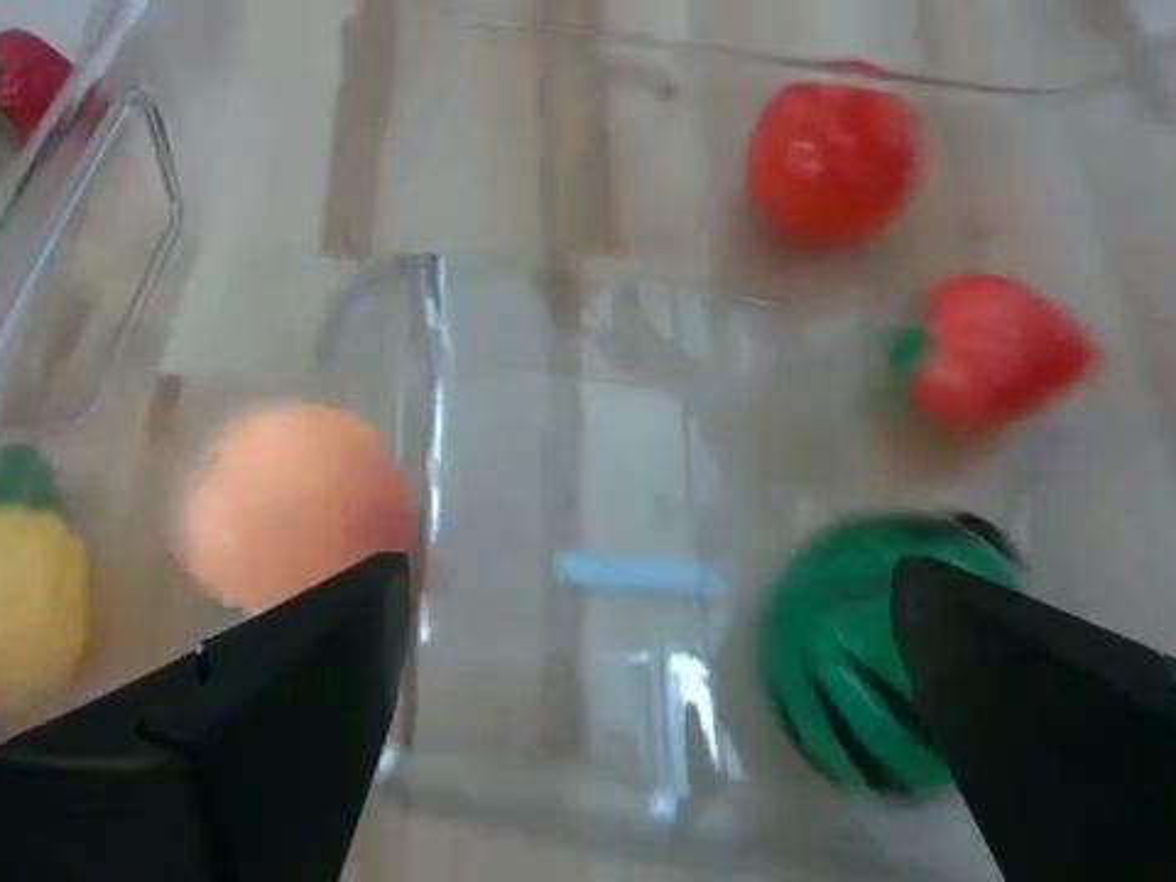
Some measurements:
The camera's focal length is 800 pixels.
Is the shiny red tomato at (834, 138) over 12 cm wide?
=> No.
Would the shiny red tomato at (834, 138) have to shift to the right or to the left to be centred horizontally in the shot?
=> left
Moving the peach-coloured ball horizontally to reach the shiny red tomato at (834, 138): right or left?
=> right
